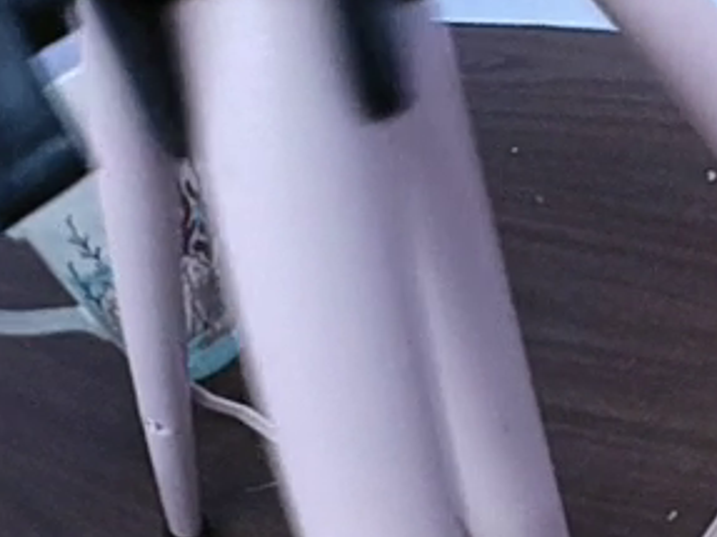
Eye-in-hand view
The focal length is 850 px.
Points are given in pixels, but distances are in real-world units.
Prompt: What is the direct line distance between point (643, 453) and point (33, 420)?
Response: 30.8 cm.

Prompt: what is distance of point (643, 453) to the camera
Response: 31.4 cm.

Prompt: Of the two, point (578, 430) and point (590, 138), which one is farther back?
Response: Point (590, 138).

